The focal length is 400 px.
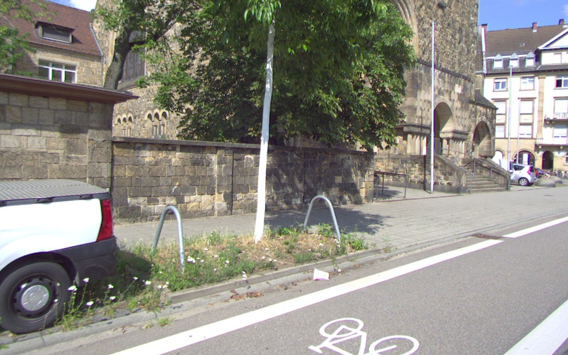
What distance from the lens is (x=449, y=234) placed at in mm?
8835

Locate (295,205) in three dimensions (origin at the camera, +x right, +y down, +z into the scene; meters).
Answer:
(0.31, 0.77, 11.42)

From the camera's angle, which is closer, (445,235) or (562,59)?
(445,235)

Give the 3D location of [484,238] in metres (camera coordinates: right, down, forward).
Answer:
(4.12, 1.20, 8.63)

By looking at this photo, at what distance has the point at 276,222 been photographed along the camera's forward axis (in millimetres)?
8972

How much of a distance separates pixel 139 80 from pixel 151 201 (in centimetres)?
273

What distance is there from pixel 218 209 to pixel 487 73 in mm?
66273

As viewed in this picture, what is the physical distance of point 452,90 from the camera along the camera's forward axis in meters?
24.7

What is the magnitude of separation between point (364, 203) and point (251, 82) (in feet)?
17.8

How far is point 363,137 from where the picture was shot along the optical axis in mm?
13505

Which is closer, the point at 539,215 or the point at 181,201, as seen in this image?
the point at 181,201

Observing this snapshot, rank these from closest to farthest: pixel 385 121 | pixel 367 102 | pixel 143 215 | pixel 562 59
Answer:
pixel 143 215, pixel 367 102, pixel 385 121, pixel 562 59

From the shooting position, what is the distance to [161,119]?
24.4 m

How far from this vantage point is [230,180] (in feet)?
31.7

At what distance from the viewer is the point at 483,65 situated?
6485 cm

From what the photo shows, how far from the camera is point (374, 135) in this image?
13.9 metres

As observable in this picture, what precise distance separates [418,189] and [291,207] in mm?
11891

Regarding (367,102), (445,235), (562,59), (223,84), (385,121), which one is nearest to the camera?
(445,235)

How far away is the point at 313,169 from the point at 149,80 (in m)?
5.29

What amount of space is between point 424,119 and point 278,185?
14.3 meters

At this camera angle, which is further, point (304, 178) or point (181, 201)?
point (304, 178)

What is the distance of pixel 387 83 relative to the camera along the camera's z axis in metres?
12.5

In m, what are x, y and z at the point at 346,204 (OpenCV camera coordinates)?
(1.95, 0.82, 12.76)
